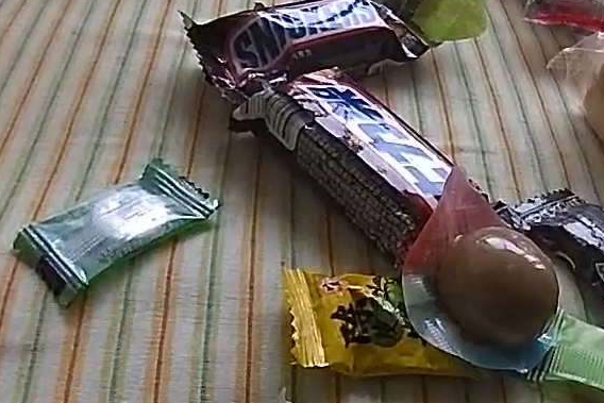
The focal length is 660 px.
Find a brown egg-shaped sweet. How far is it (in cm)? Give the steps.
Position in the image: (496, 281)
Edge pixels: (454, 242), (542, 331)
Size in the image = √((542 - 454)² + (331 - 242)²) = 125 px
Physical size ≈ 2.8 cm
Depth = focal length · physical size / size in the image = 660 · 2.8 / 125 = 14.8 cm
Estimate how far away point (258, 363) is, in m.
0.139
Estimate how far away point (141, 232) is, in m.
0.148
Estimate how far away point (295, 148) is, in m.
0.168
